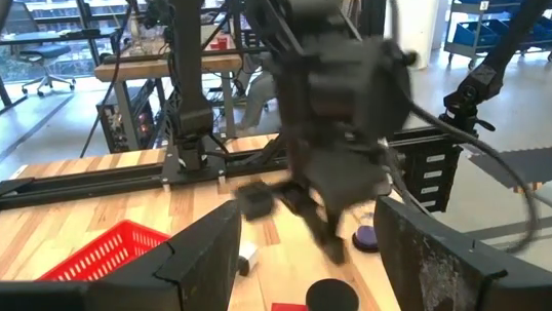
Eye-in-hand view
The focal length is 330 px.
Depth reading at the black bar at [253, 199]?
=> In camera coordinates, the black bar at [253, 199] has a depth of 32.6 centimetres.
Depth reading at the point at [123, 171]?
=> In camera coordinates, the point at [123, 171] has a depth of 69.0 centimetres.
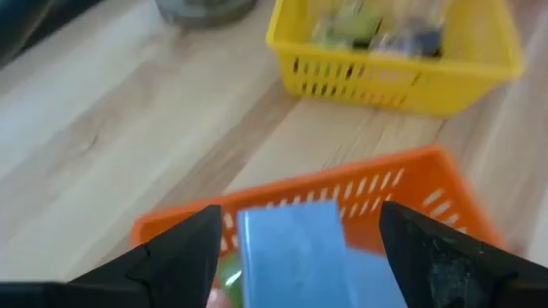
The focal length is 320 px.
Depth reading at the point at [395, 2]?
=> In camera coordinates, the point at [395, 2] has a depth of 19.7 centimetres.
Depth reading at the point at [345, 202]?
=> In camera coordinates, the point at [345, 202] has a depth of 17.3 centimetres.
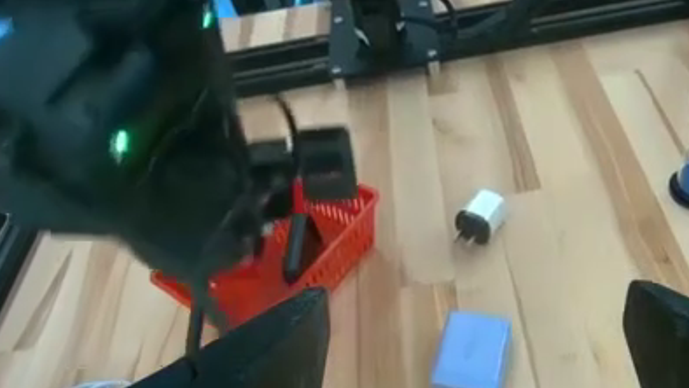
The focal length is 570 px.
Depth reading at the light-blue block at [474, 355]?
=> In camera coordinates, the light-blue block at [474, 355] has a depth of 36.3 centimetres.
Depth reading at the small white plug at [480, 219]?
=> In camera coordinates, the small white plug at [480, 219] has a depth of 43.8 centimetres.
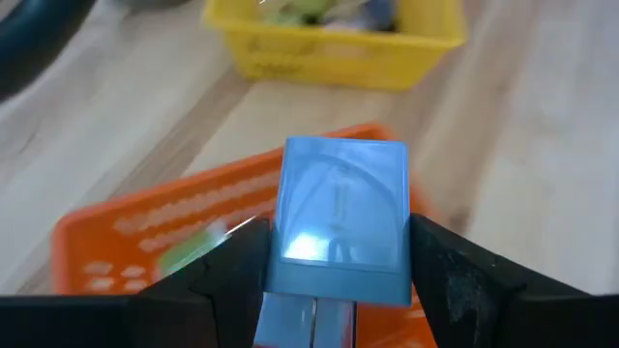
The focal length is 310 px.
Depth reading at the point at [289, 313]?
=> In camera coordinates, the point at [289, 313] has a depth of 10.0 centimetres.
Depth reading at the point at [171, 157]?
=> In camera coordinates, the point at [171, 157] has a depth of 20.5 centimetres.
